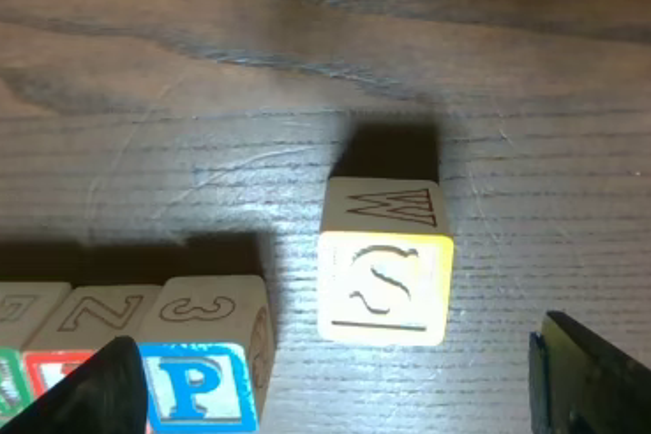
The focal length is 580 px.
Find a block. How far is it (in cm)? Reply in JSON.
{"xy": [207, 344], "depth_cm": 14.1}
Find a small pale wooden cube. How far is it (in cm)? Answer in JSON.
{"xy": [387, 247], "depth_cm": 12.8}
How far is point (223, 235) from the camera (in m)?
0.164
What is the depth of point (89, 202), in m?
0.164
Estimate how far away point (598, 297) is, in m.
0.162
